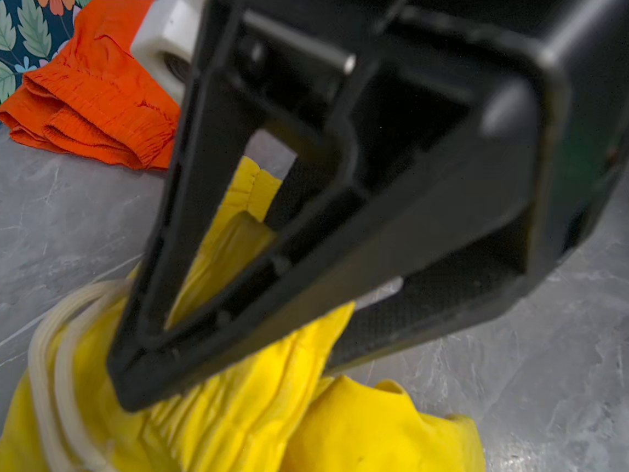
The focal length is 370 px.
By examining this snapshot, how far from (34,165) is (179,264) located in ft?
1.42

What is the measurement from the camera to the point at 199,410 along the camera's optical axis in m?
0.08

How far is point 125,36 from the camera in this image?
462 millimetres

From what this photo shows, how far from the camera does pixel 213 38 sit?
2.83 inches

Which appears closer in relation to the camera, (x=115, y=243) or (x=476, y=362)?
(x=476, y=362)

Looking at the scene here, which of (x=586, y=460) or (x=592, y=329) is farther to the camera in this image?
(x=592, y=329)

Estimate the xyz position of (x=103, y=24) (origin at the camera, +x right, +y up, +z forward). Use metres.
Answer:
(-0.284, 0.265, 0.472)

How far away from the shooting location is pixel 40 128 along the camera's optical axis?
1.313 ft

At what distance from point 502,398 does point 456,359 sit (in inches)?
1.33

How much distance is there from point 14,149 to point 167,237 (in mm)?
474

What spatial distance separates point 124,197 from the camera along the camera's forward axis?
358mm

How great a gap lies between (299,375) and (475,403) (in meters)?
0.22

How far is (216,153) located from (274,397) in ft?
0.17

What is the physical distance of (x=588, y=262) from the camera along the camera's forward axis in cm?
32.5

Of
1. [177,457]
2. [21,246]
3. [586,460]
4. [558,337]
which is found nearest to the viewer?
[177,457]

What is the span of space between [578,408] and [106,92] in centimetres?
49.6

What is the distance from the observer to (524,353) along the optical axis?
0.923 feet

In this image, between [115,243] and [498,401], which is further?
[115,243]

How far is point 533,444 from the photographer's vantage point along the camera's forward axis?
0.25 meters

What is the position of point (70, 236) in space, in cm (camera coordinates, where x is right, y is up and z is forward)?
(-24.2, 0.0, 32.9)

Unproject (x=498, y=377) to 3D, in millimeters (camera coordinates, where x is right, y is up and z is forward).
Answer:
(123, -93, 271)

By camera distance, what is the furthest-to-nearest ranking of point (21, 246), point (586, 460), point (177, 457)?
point (21, 246) → point (586, 460) → point (177, 457)

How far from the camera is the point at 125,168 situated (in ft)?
1.25
